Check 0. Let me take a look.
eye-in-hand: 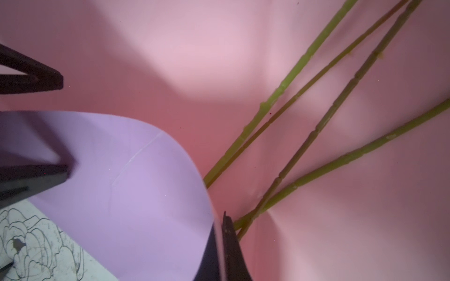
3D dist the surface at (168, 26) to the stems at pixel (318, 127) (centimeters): 13
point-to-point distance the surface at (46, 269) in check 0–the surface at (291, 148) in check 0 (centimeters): 26
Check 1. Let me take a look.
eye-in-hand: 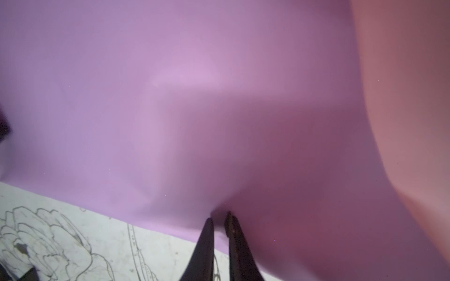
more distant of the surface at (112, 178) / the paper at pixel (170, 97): surface at (112, 178)
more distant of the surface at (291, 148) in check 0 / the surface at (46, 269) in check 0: surface at (46, 269) in check 0
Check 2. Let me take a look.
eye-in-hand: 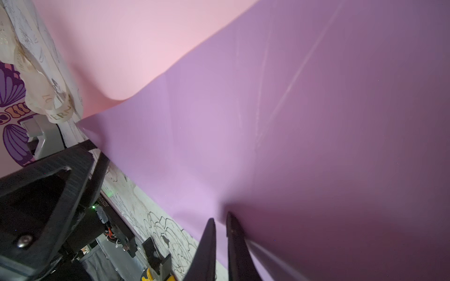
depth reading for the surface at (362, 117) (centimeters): 4
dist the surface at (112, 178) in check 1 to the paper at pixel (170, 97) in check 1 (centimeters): 6
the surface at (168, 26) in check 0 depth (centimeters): 12
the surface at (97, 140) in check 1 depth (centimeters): 8
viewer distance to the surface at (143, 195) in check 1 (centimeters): 10
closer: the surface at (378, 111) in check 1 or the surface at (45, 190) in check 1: surface at (378, 111) in check 1
